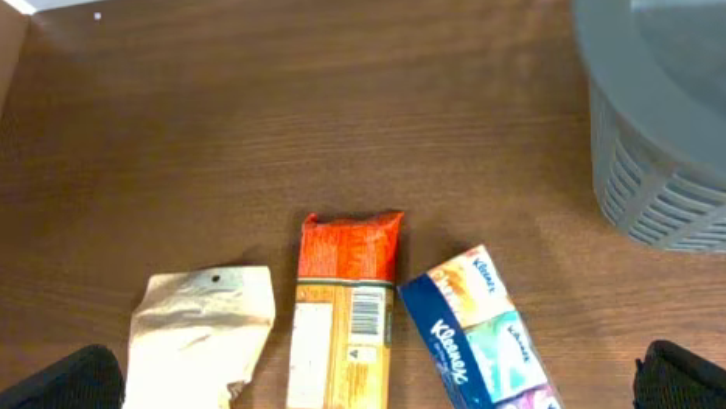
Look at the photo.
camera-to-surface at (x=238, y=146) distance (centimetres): 52.7
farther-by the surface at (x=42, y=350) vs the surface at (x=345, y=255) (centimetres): 9.1
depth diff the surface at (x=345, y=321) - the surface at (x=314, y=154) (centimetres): -9.2
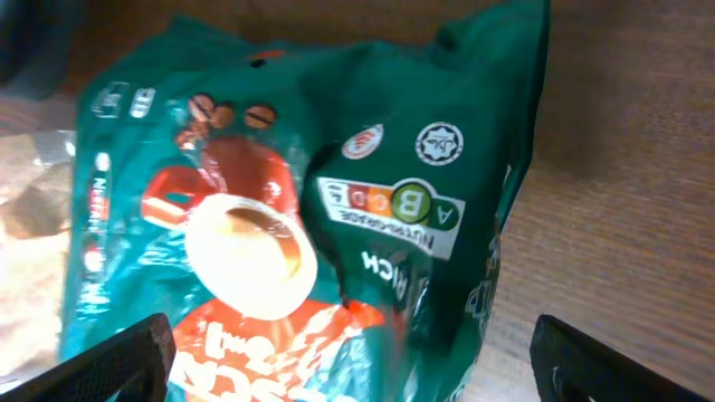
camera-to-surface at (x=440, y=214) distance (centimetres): 9.8
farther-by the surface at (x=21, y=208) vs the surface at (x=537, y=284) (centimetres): 6.0
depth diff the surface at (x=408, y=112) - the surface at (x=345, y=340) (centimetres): -2.2
